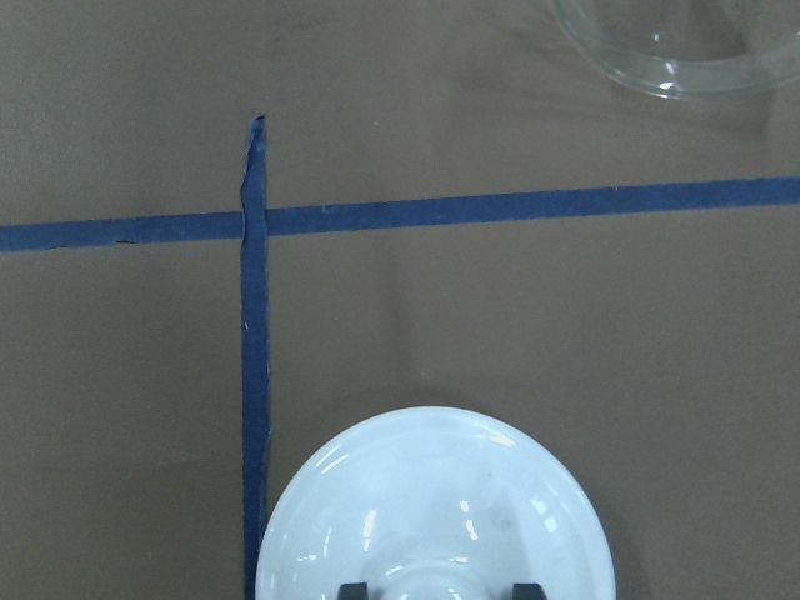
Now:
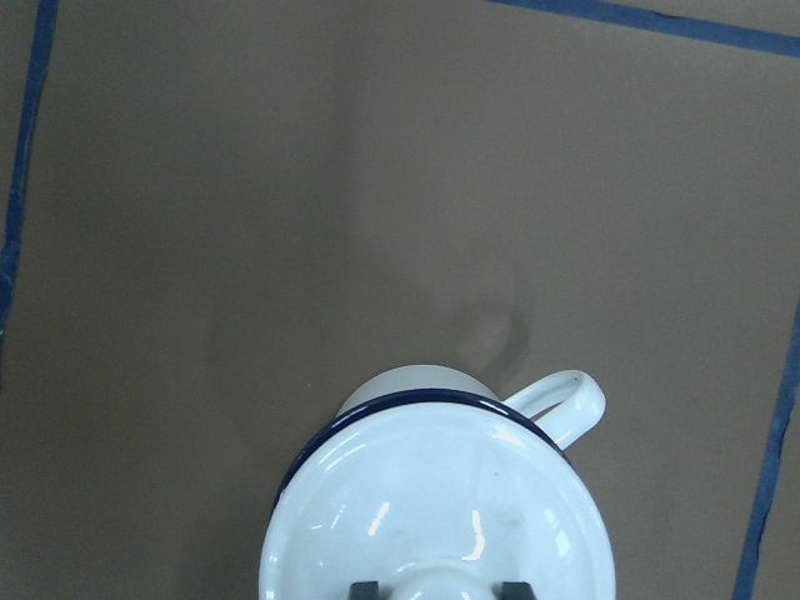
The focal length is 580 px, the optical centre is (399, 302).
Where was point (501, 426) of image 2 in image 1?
moved
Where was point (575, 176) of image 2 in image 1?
out of view
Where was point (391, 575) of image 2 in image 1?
moved
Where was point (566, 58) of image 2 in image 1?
out of view
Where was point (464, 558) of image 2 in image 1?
moved
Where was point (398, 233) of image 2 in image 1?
out of view
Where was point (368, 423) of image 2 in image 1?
moved
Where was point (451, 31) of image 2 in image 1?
out of view
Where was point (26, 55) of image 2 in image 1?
[235, 419]
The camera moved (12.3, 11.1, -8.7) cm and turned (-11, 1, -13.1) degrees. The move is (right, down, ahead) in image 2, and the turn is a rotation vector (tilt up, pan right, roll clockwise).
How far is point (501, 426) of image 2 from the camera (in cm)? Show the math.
In image 1: it moved, so can't triangulate
Estimated depth: about 16.2 cm
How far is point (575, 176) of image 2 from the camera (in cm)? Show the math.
In image 1: out of view, so can't triangulate
Estimated depth: about 28.7 cm
